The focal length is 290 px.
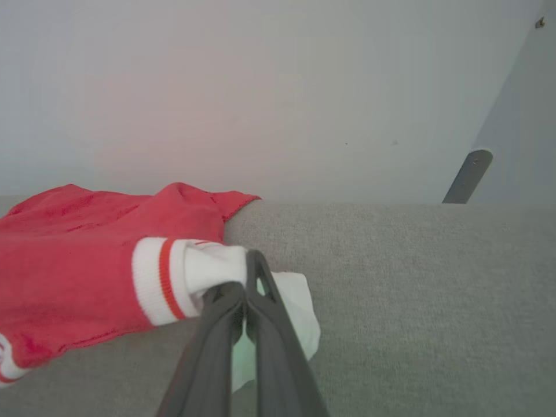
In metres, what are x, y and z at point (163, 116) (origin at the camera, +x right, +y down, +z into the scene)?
(-0.172, -0.139, 0.422)

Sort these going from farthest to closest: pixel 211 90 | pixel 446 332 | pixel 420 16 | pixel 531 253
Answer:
pixel 211 90, pixel 420 16, pixel 531 253, pixel 446 332

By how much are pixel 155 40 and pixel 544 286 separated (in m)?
0.454

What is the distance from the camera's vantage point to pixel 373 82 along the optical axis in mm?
373

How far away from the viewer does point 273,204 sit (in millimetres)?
300

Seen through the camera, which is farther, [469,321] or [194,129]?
[194,129]

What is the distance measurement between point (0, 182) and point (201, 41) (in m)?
0.557

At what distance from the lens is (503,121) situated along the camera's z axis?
1.500 ft

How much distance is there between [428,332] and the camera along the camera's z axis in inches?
7.65

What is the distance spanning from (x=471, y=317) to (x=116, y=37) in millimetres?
465

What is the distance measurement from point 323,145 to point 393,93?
109 millimetres

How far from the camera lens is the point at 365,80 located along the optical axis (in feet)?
1.223

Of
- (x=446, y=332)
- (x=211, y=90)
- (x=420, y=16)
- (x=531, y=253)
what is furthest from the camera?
(x=211, y=90)

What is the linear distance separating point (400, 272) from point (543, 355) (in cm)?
9.5

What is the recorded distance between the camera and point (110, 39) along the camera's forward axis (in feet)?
1.147

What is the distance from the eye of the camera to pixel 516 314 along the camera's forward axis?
20.3 centimetres

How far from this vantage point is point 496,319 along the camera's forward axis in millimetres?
200

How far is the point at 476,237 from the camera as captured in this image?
255 mm

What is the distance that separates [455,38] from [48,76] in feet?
1.715

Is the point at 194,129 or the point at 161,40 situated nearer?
the point at 161,40

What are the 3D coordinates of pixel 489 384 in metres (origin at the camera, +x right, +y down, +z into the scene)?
(0.125, 0.104, 0.171)

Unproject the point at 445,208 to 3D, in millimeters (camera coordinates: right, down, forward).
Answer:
(154, 1, 284)

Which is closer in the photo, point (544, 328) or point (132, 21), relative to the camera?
point (544, 328)
